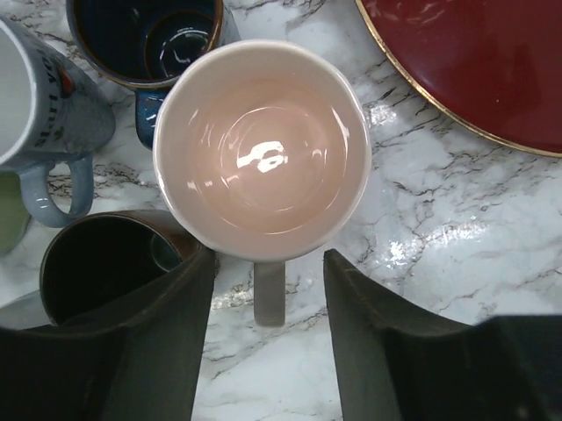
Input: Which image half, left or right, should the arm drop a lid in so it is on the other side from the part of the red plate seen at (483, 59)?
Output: left
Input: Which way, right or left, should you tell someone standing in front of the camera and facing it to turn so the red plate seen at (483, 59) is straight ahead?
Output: left
